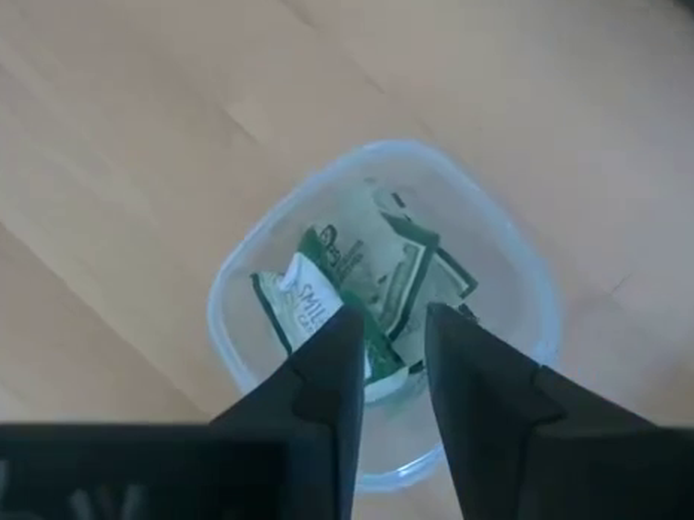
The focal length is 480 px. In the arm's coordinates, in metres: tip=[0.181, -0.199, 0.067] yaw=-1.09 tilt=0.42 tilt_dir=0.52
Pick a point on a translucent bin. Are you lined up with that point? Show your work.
Translucent bin: at (513, 301)
Going straight down, the gripper lands at: (370, 312)
Error right in the picture ≈ 0.053 m
Error up in the picture ≈ 0.004 m
Picture right, in the arm's axes = (cos(yaw), sin(yaw)) = (cos(-1.09), sin(-1.09)) = (0.462, -0.887)
Picture up, in the arm's axes = (-sin(yaw), cos(yaw)) = (0.887, 0.462)
Move = error right × picture right + error up × picture up = 0.053 × (0.462, -0.887) + 0.004 × (0.887, 0.462) = (0.028, -0.045) m
Goal = tip + move = (0.181, -0.199) + (0.028, -0.045) = (0.209, -0.244) m
Distance to move = √(0.028² + (-0.045)²) = 0.053 m
Lined up (within 0.02 m)? 0.053 ≥ 0.02, so no
